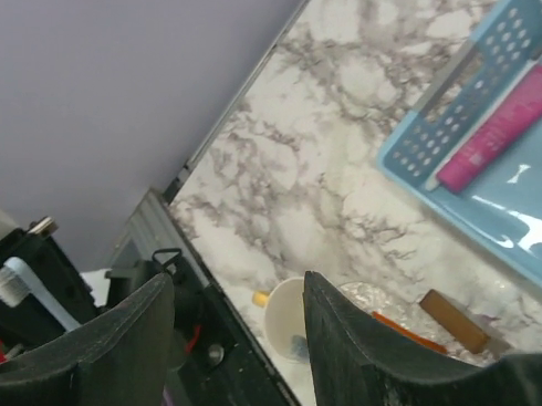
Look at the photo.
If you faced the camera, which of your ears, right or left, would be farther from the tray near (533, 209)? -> Right.
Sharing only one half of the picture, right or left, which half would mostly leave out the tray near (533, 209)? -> Left.
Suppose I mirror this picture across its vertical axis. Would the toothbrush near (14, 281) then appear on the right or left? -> Right.
